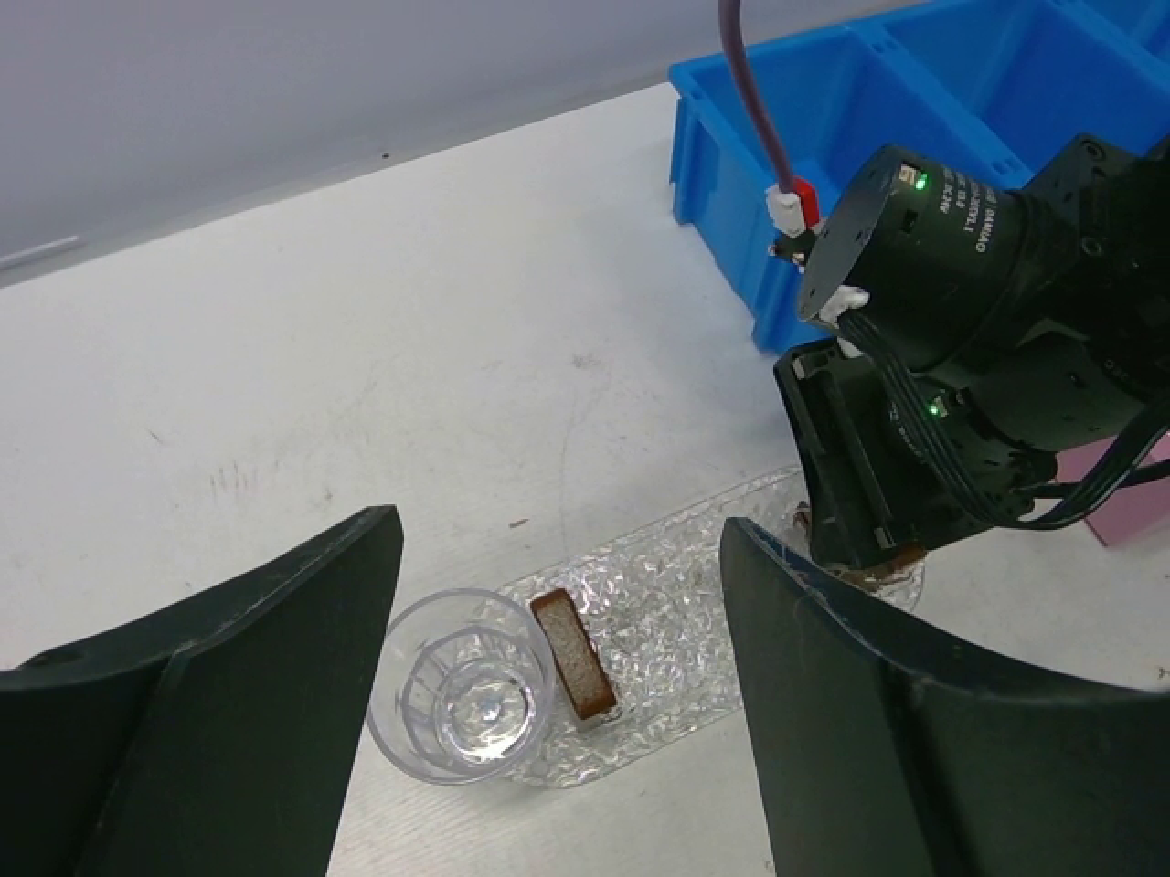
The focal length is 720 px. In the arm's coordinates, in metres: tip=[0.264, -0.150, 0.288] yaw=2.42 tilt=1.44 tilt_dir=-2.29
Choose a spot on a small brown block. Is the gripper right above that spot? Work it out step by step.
Small brown block: at (578, 667)
Where the gripper would land: (574, 718)
Error right in the image ≈ 0.002 m
Error up in the image ≈ 0.020 m
Image right, in the arm's axes = (cos(yaw), sin(yaw)) = (cos(2.42), sin(2.42)) = (-0.751, 0.661)
Image up, in the arm's axes = (-sin(yaw), cos(yaw)) = (-0.661, -0.751)
Move = error right * image right + error up * image up = 0.002 * (-0.751, 0.661) + 0.020 * (-0.661, -0.751) = (-0.015, -0.014) m
New position = tip + move = (0.264, -0.150) + (-0.015, -0.014) = (0.249, -0.164) m
Length of the move = sqrt((-0.015)^2 + (-0.014)^2) = 0.021 m
Lined up (within 0.02 m)? 0.021 >= 0.02, so no
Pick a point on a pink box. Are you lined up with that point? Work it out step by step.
Pink box: at (1139, 507)
Where the gripper would land: (574, 718)
Error right in the image ≈ 0.323 m
Error up in the image ≈ 0.127 m
Image right, in the arm's axes = (cos(yaw), sin(yaw)) = (cos(2.42), sin(2.42)) = (-0.751, 0.661)
Image up, in the arm's axes = (-sin(yaw), cos(yaw)) = (-0.661, -0.751)
Move = error right * image right + error up * image up = 0.323 * (-0.751, 0.661) + 0.127 * (-0.661, -0.751) = (-0.327, 0.118) m
New position = tip + move = (0.264, -0.150) + (-0.327, 0.118) = (-0.063, -0.032) m
Length of the move = sqrt((-0.327)^2 + 0.118^2) = 0.348 m
Lined up (within 0.02 m)? 0.348 >= 0.02, so no
